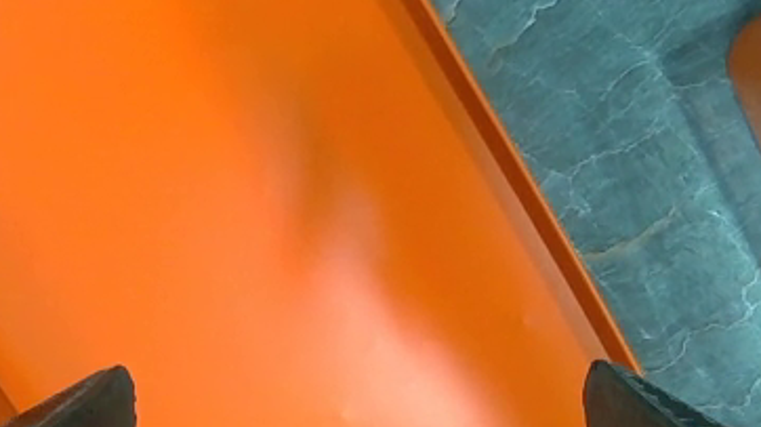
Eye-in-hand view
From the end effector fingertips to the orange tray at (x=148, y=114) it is 15.5 cm.
